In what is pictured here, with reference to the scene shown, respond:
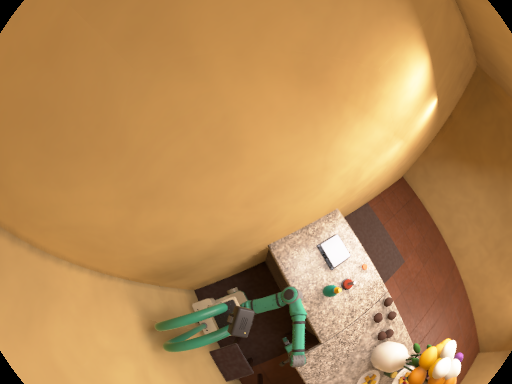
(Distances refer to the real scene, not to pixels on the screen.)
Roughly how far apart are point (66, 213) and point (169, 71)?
19.27 inches

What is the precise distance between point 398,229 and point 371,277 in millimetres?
1881

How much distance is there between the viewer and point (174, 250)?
0.82m

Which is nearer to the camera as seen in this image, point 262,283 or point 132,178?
point 132,178

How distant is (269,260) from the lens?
2.00 m

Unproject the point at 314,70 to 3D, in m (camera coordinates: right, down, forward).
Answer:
(0.144, -0.298, 0.360)

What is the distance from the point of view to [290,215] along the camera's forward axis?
3.868ft

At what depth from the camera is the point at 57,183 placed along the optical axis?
0.25 m

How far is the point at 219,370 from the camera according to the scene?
1.25 meters

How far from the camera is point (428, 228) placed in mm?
2503

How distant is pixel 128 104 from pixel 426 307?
4.21 meters

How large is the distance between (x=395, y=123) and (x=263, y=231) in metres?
1.11

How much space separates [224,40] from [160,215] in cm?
53.8

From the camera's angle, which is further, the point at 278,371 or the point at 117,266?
the point at 278,371

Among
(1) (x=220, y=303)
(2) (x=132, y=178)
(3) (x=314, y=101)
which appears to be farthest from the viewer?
(1) (x=220, y=303)

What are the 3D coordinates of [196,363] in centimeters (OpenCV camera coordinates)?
(-51.4, 148.1, 100.7)

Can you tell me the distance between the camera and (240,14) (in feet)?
0.66

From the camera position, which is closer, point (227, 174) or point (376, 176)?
point (227, 174)

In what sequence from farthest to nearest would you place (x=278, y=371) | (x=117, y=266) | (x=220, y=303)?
(x=278, y=371)
(x=220, y=303)
(x=117, y=266)

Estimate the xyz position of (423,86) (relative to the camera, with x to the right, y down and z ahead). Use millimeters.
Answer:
(977, -616, 602)

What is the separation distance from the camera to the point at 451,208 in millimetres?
2083

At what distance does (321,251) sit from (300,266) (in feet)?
0.80

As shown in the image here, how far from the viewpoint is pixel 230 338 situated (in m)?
1.80
